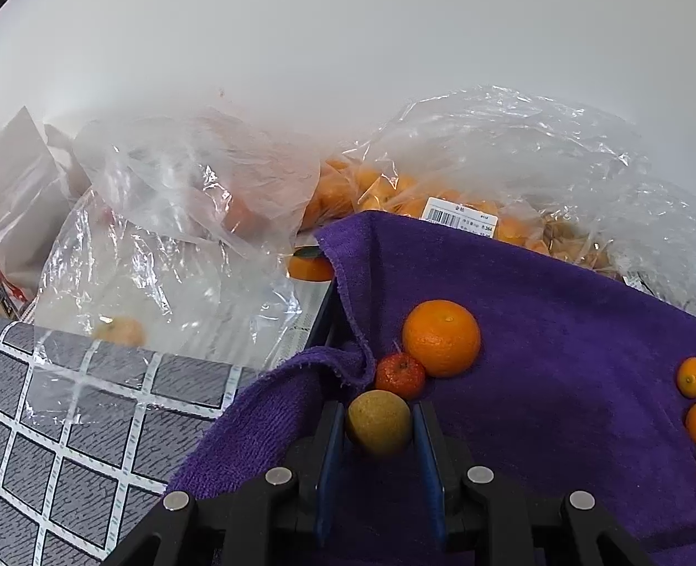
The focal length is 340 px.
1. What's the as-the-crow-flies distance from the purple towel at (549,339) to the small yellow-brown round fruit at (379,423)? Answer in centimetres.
14.9 cm
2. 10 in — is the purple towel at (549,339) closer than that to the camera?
Yes
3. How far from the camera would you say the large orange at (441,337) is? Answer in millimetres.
151 mm
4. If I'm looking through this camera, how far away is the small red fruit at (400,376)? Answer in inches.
5.6 in
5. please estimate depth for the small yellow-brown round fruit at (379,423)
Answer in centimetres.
10.6 cm
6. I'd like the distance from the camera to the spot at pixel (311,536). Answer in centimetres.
5.7 cm
